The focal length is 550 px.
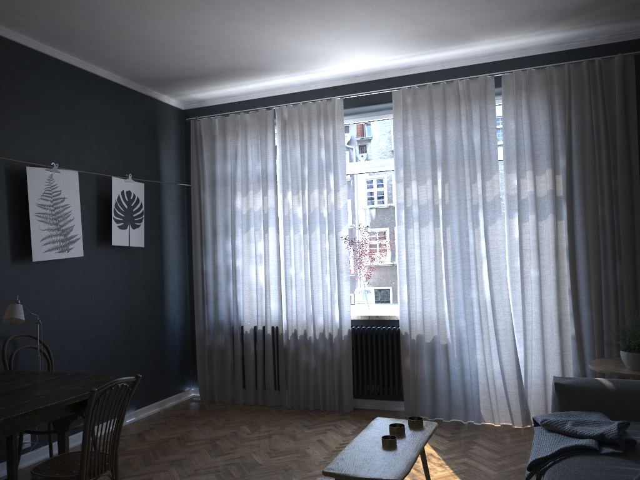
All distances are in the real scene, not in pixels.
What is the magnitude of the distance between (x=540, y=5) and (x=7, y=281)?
4.05 m

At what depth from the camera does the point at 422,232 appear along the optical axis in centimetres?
460

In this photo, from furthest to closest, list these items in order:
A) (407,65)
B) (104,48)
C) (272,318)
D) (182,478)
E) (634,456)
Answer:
(272,318) > (407,65) > (104,48) > (182,478) > (634,456)

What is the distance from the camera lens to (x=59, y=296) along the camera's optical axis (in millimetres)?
4159

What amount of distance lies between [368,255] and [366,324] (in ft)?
2.03

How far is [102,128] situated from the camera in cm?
464

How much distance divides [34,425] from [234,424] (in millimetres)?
2087

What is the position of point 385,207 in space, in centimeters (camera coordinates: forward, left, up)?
(516, -61, 38)

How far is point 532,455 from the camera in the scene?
2.75 m

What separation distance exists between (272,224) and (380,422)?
111 inches

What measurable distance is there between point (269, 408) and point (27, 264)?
2398 mm

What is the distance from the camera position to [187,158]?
5705mm

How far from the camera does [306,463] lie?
367 centimetres

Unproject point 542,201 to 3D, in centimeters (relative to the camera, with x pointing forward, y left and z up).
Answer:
(427, -171, 36)

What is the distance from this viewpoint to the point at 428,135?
463 centimetres

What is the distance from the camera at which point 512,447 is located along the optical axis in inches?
151

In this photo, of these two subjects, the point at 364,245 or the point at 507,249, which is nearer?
the point at 507,249

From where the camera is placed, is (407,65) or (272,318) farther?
(272,318)

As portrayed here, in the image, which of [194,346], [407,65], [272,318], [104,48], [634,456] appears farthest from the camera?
[194,346]

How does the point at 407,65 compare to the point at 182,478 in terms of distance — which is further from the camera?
the point at 407,65

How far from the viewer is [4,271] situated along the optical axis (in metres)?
3.73

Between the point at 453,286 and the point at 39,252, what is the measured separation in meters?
3.13

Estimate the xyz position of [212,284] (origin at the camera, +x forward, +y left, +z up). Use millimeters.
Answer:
(5369, 1044, -341)
